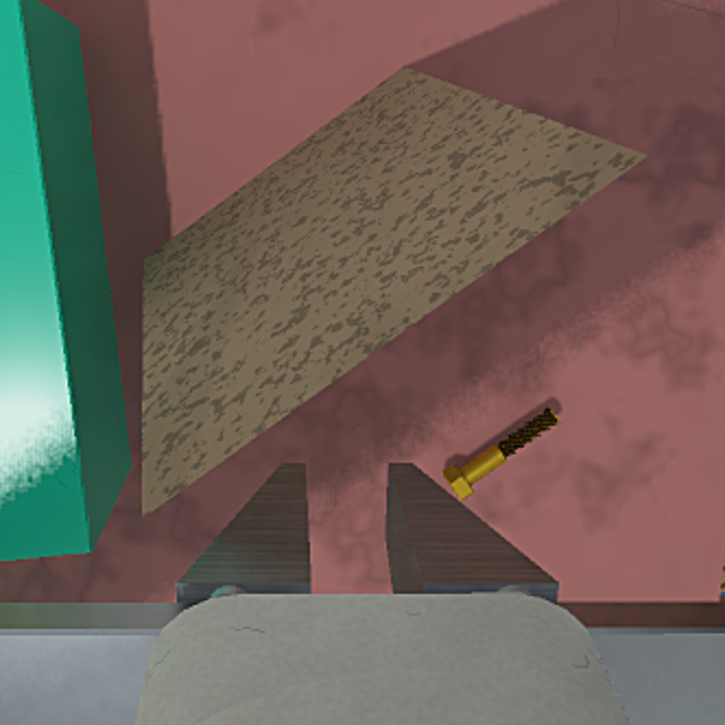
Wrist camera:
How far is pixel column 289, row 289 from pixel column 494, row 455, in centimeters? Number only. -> 11.6
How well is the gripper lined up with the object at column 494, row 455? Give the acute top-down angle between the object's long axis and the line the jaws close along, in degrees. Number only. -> 37
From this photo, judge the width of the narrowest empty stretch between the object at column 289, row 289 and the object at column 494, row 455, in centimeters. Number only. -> 7.0
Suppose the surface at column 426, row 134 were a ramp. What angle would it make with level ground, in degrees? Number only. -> 77
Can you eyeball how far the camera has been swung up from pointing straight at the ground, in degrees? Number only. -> 14
